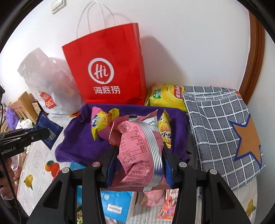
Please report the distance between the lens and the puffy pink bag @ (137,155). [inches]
around 3.3in
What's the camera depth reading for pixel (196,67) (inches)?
around 12.7in
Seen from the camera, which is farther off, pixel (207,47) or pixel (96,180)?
pixel (207,47)
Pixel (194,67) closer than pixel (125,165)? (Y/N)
N
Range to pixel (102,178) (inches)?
around 2.5in
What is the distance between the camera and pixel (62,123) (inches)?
around 14.2in
